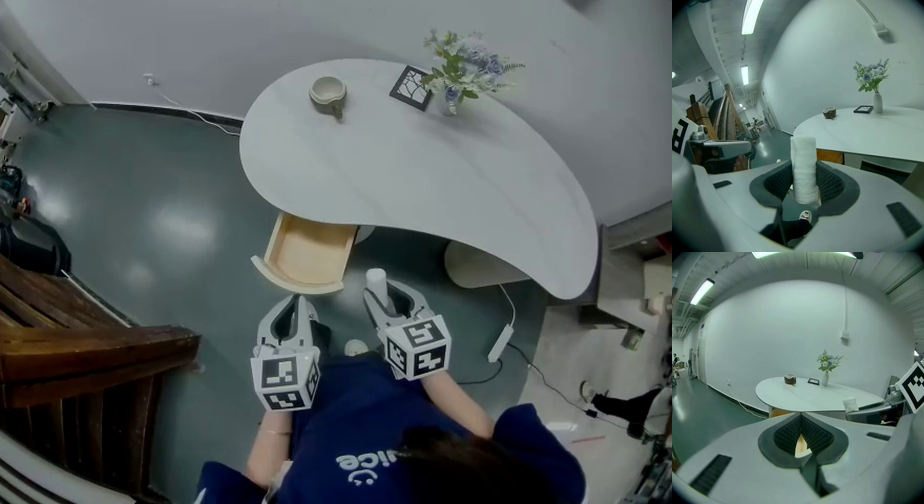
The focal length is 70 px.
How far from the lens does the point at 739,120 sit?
210.6 centimetres

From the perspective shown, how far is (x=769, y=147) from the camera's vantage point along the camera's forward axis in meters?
2.103

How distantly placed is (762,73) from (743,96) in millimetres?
2150

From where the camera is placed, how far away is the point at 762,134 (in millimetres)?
3632

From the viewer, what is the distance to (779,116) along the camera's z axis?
2.357 meters

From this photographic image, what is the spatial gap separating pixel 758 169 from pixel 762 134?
3.930m

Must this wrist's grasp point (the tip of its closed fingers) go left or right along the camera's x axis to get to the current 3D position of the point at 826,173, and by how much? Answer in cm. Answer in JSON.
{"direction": "right", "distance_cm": 2.6}

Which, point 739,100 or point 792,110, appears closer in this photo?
point 792,110

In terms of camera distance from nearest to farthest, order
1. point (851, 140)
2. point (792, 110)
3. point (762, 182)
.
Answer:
point (762, 182) < point (851, 140) < point (792, 110)

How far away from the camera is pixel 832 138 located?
0.974 feet

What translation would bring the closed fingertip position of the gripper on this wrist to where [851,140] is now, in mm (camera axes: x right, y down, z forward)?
(195, 5, 127)

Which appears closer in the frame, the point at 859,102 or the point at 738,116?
the point at 859,102

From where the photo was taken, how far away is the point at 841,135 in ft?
0.946

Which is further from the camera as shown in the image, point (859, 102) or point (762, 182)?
point (859, 102)

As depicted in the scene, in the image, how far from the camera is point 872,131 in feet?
0.723

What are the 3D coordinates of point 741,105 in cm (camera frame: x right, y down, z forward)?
(-337.8, -121.2, 380.2)

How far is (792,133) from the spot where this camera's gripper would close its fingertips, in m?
2.021

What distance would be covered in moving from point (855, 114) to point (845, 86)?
0.318 meters

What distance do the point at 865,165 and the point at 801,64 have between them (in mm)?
1540

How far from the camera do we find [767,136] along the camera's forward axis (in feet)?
9.818

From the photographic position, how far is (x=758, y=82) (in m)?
2.680

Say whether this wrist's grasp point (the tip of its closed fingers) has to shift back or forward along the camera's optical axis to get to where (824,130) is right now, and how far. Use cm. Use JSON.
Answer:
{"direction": "forward", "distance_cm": 28.0}

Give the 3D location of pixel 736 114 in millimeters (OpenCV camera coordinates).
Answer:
(-1966, -360, 2038)

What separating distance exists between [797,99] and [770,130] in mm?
2888

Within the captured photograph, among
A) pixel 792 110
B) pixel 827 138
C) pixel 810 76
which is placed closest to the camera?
pixel 827 138

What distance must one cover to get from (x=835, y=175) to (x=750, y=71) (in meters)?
3.249

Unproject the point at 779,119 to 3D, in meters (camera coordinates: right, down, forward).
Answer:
(-0.663, -0.230, 2.572)
